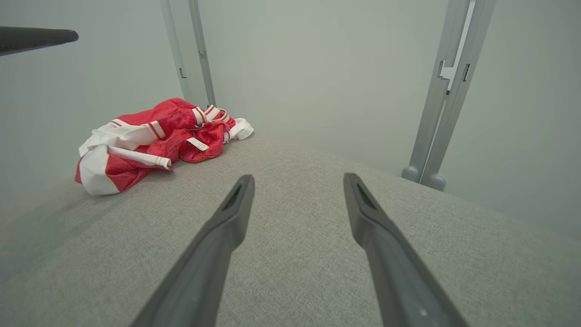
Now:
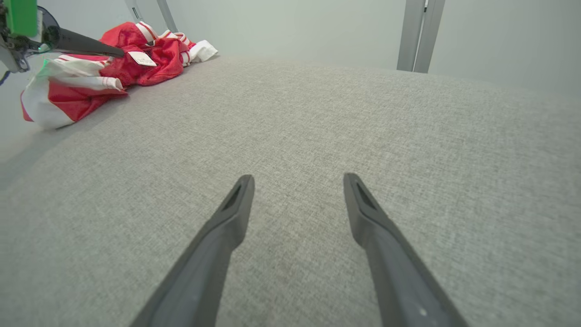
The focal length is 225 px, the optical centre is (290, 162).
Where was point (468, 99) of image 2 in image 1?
[482, 247]
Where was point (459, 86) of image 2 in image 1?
[474, 228]
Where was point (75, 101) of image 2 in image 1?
[124, 171]
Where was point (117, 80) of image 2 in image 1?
[168, 160]
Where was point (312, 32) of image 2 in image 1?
[334, 117]
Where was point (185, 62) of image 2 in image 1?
[225, 141]
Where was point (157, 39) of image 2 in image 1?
[206, 122]
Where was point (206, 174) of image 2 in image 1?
[251, 299]
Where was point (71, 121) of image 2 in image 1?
[116, 191]
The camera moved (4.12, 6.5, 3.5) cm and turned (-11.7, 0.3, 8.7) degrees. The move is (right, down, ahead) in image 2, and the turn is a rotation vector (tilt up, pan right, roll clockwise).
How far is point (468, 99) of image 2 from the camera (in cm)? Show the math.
Match in image 1: (482, 247)
Lens distortion: too large to triangulate
Estimated depth ~ 19.1 cm
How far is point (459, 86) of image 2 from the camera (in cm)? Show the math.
Match in image 1: (474, 228)
Lens distortion: small
Without the rotation = (474, 228) rotated by (11.7, -0.3, -8.7) degrees = (472, 153)
Shift in y = 153 - 86 = 67 px
Pixels from centre = 153 - 162 = -9 px
Depth = (focal length * move down - pixels from centre * move ahead) / shift = (225 * 6.5 - (-9) * 3.5) / 67 = (1462.5 - (-31.5)) / 67 = 1494 / 67 = 22.3 cm
